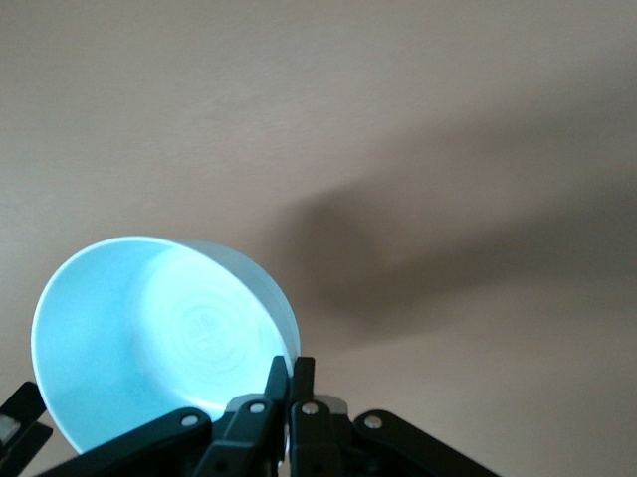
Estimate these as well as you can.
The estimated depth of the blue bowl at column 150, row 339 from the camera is 195 millimetres.
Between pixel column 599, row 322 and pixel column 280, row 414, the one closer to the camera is pixel column 280, row 414.
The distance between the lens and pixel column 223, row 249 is 165 millimetres.
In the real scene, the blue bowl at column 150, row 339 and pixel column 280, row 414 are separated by 103 millimetres, point to point.
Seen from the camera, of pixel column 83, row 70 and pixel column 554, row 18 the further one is pixel column 83, row 70.
